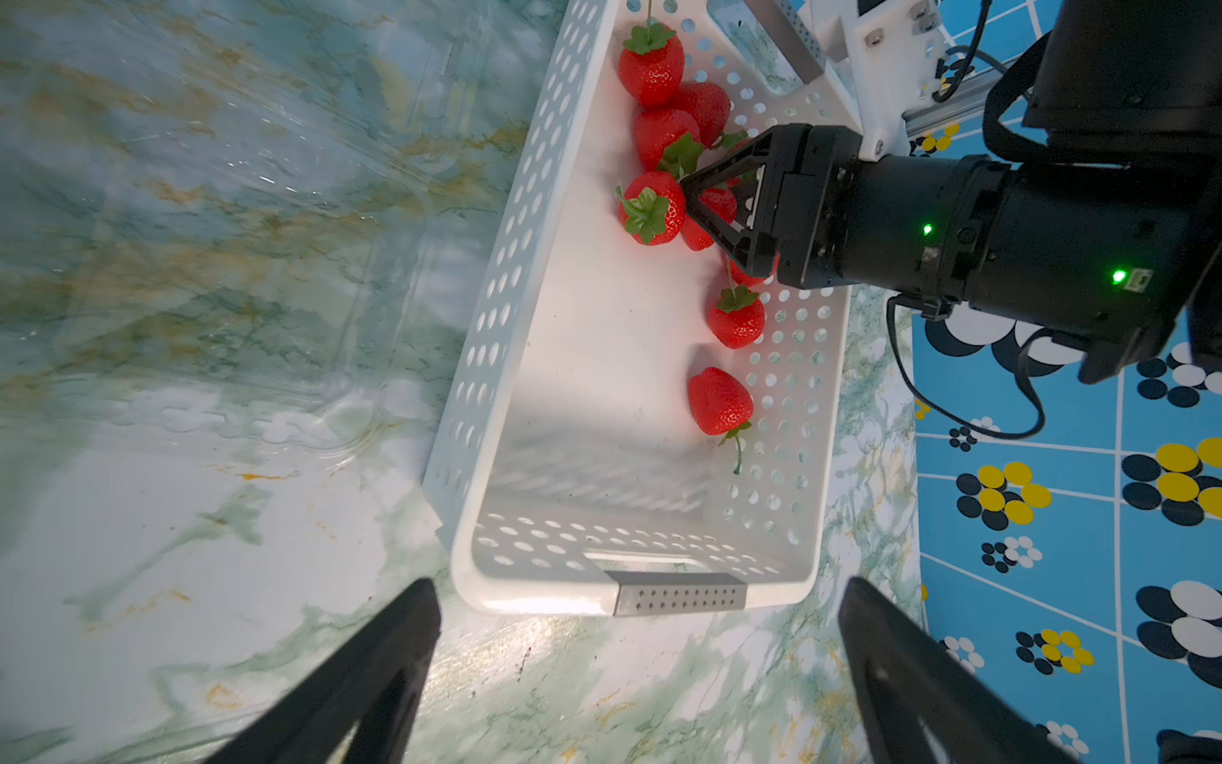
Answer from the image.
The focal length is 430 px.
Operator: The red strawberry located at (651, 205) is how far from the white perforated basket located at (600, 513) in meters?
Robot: 0.169
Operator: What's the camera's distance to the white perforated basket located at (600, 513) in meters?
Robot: 0.252
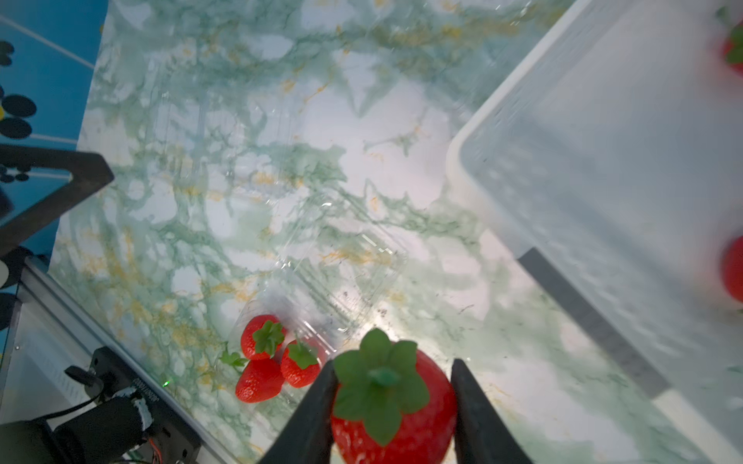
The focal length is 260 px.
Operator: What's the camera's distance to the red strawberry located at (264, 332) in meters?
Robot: 0.247
